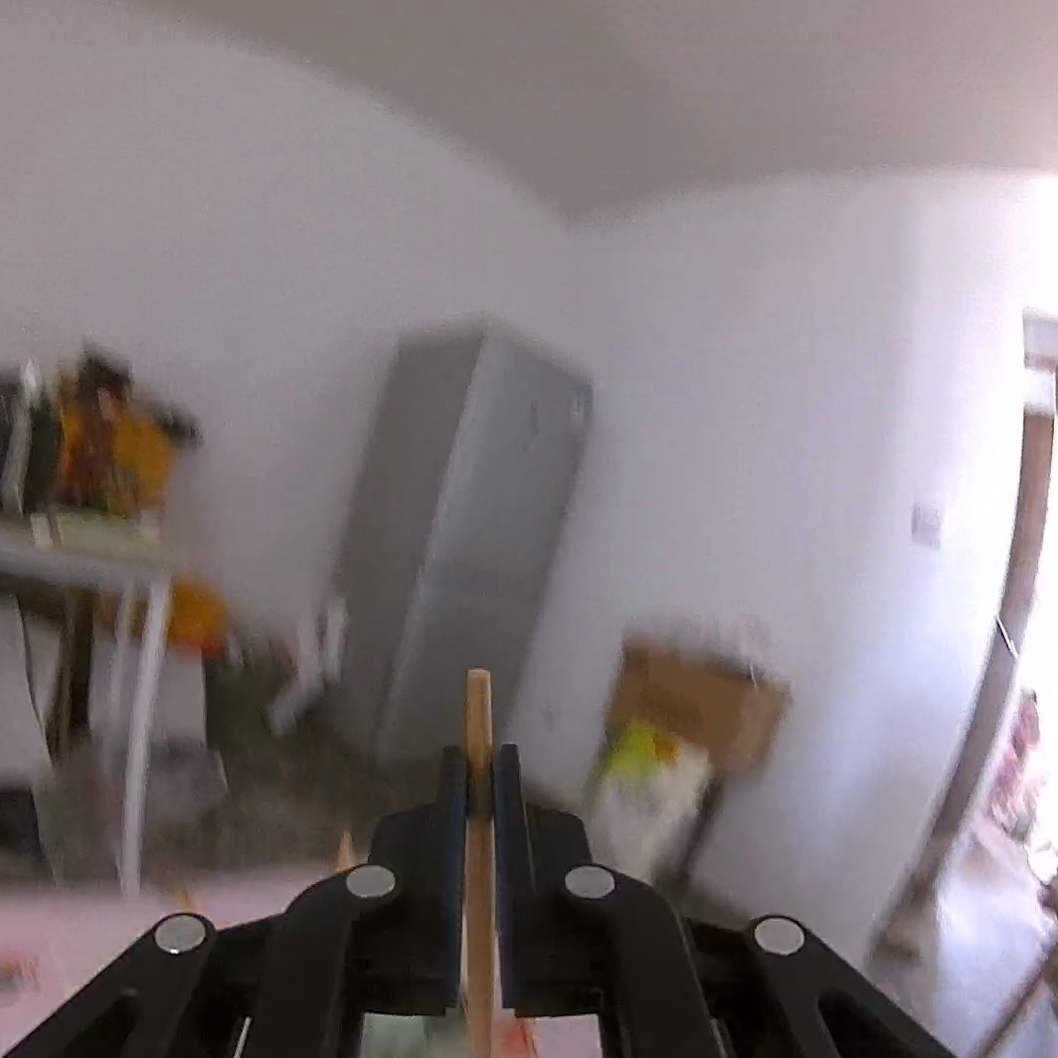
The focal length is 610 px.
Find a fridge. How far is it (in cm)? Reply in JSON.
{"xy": [467, 549], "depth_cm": 214.1}
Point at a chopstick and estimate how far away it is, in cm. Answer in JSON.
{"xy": [478, 937], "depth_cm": 11.6}
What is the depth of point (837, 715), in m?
1.58
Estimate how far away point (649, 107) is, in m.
1.76
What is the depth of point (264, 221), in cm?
189.2
